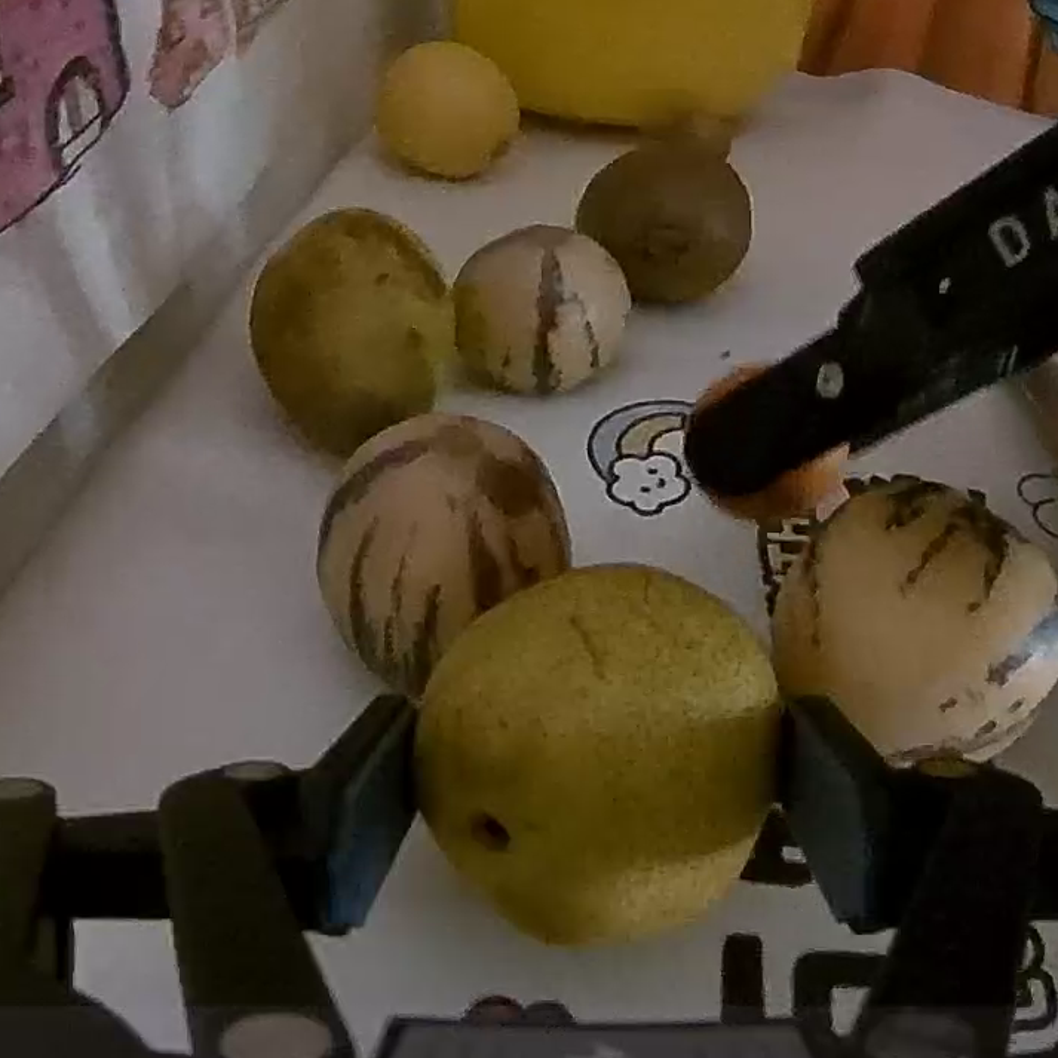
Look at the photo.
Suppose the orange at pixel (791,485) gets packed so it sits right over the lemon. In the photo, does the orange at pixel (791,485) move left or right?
left
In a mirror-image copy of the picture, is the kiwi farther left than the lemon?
yes
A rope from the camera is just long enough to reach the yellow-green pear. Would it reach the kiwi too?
no
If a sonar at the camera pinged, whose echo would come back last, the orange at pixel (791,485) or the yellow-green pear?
the orange
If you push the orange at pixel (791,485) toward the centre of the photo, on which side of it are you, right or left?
right
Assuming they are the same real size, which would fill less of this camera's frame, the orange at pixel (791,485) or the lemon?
the lemon
